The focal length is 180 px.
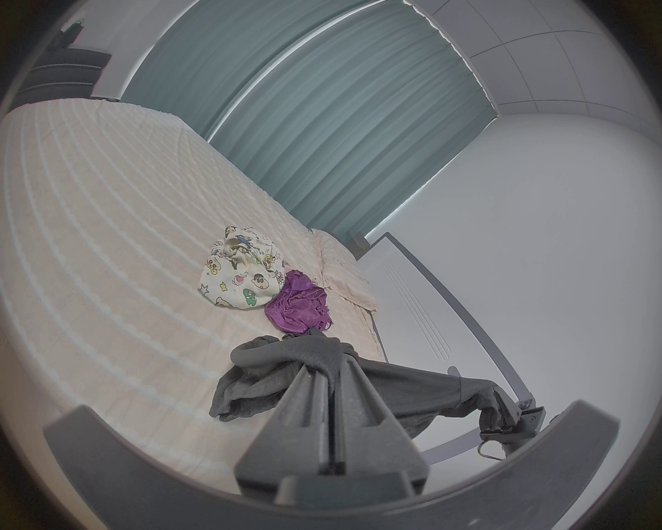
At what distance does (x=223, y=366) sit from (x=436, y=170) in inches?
85.35

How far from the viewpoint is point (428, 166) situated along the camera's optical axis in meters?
1.536

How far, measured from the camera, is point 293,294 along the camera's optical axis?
0.575 metres

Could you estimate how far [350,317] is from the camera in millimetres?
883

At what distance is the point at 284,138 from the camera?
1.339m

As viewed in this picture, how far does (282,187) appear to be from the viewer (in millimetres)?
1554

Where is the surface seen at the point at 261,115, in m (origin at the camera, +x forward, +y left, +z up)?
(1.211, 0.596, 1.294)

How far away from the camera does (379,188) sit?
5.359ft

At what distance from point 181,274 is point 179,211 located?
0.818 ft

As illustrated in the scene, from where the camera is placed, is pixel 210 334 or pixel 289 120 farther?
pixel 289 120

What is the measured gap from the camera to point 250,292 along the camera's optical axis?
17.64 inches

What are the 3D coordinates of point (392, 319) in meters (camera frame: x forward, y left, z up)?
(0.913, -0.336, -0.293)

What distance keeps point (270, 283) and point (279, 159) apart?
1.409 m

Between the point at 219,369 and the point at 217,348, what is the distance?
45 millimetres

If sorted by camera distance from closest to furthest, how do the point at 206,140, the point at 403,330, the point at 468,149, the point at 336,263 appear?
the point at 403,330 < the point at 336,263 < the point at 206,140 < the point at 468,149

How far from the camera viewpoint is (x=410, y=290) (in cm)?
95.2

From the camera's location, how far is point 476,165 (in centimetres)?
114.8

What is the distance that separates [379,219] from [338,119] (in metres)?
1.040

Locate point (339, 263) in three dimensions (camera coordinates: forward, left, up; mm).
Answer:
(1043, -50, 6)

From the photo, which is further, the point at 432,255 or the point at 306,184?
the point at 306,184

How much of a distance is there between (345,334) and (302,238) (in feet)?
2.097

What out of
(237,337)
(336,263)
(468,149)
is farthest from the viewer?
(468,149)

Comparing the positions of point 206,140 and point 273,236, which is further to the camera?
point 206,140
